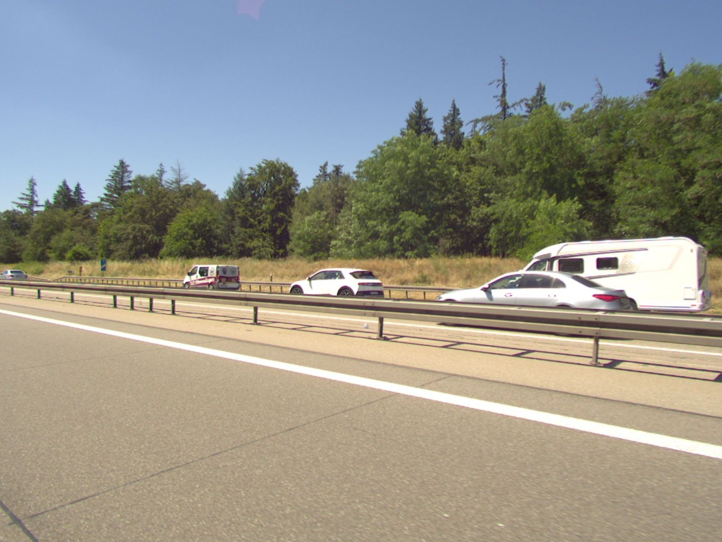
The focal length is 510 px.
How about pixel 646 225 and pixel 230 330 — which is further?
pixel 646 225

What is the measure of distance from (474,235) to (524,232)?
27.2ft

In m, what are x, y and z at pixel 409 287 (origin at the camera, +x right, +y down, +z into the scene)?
(1.77, 0.59, 18.81)

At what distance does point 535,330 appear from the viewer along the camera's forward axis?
7.52 metres

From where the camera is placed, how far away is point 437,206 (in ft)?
144

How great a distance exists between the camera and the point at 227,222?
76.0 meters

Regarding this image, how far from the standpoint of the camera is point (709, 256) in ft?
51.6

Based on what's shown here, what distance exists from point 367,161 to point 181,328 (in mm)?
44324

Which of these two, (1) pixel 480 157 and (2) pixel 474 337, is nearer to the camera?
(2) pixel 474 337

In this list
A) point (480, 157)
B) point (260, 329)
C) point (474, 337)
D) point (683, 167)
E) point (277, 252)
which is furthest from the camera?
point (277, 252)

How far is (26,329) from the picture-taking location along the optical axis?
12.2 metres

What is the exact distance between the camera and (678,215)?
3259 cm

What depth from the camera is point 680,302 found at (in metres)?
9.70

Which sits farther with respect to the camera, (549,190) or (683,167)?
(549,190)

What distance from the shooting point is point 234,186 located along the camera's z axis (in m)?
77.4

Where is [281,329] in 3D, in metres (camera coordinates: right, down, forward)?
(-1.84, 1.30, 11.84)

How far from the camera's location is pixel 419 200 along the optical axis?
147 feet

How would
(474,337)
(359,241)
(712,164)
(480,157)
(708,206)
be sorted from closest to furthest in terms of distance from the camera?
(474,337), (712,164), (708,206), (480,157), (359,241)

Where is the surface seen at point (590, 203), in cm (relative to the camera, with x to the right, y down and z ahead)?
(1904, -542, 4208)

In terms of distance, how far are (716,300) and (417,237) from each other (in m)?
33.1

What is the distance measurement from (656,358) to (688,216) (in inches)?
1177

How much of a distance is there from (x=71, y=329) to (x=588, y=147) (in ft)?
120

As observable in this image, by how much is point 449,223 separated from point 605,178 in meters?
13.7
